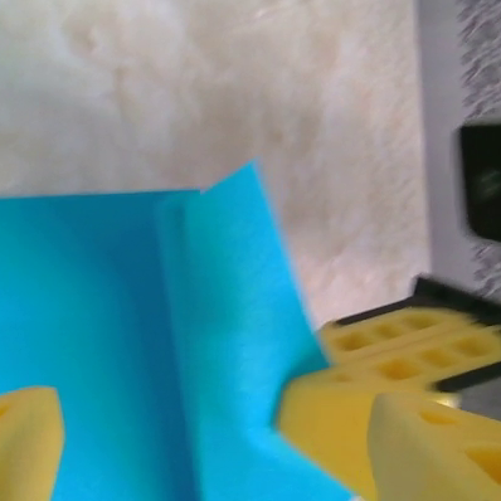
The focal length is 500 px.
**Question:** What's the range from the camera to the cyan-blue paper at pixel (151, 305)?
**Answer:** ~8.3 inches

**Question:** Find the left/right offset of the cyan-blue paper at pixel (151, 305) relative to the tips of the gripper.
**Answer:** 1.1 inches left

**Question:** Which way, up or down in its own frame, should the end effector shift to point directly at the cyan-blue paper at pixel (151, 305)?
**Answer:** down

